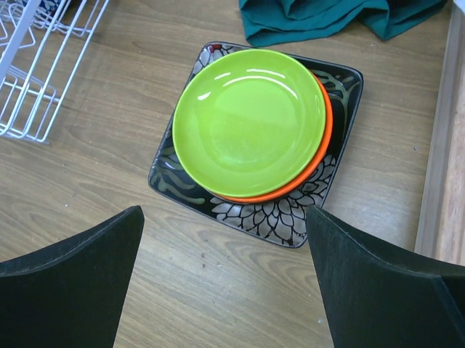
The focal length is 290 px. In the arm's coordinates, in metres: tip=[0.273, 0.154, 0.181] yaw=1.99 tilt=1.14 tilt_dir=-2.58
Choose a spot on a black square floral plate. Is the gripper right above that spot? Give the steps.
Black square floral plate: pixel (275, 221)
Spot straight below the gripper: (269, 228)
Offset right in the image: about 0.005 m
Offset up in the image: about 0.008 m
Image right, in the arm's axes = (cos(yaw), sin(yaw)) = (cos(1.99), sin(1.99)) = (-0.407, 0.913)
Image up, in the arm's axes = (-sin(yaw), cos(yaw)) = (-0.913, -0.407)
Move = offset right * image right + offset up * image up = 0.005 * (-0.407, 0.913) + 0.008 * (-0.913, -0.407) = (-0.009, 0.001) m
Target = tip + move = (0.273, 0.154) + (-0.009, 0.001) = (0.264, 0.155) m
Length of the move = sqrt((-0.009)^2 + 0.001^2) = 0.009 m
Lined up (within 0.02 m)? 0.009 < 0.02, so yes
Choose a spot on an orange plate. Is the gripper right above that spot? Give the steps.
Orange plate: pixel (306, 173)
Spot straight below the gripper: (269, 228)
Offset right in the image: about 0.039 m
Offset up in the image: about 0.044 m
Image right, in the arm's axes = (cos(yaw), sin(yaw)) = (cos(1.99), sin(1.99)) = (-0.407, 0.913)
Image up, in the arm's axes = (-sin(yaw), cos(yaw)) = (-0.913, -0.407)
Move = offset right * image right + offset up * image up = 0.039 * (-0.407, 0.913) + 0.044 * (-0.913, -0.407) = (-0.056, 0.018) m
Target = tip + move = (0.273, 0.154) + (-0.056, 0.018) = (0.217, 0.172) m
Length of the move = sqrt((-0.056)^2 + 0.018^2) = 0.059 m
Lined up (within 0.02 m)? 0.059 >= 0.02, so no
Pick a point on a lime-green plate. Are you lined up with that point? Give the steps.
Lime-green plate: pixel (251, 114)
Spot straight below the gripper: (269, 228)
Offset right in the image: about -0.010 m
Offset up in the image: about 0.112 m
Image right, in the arm's axes = (cos(yaw), sin(yaw)) = (cos(1.99), sin(1.99)) = (-0.407, 0.913)
Image up, in the arm's axes = (-sin(yaw), cos(yaw)) = (-0.913, -0.407)
Move = offset right * image right + offset up * image up = -0.010 * (-0.407, 0.913) + 0.112 * (-0.913, -0.407) = (-0.098, -0.055) m
Target = tip + move = (0.273, 0.154) + (-0.098, -0.055) = (0.175, 0.099) m
Length of the move = sqrt((-0.098)^2 + (-0.055)^2) = 0.112 m
Lined up (within 0.02 m)? 0.112 >= 0.02, so no
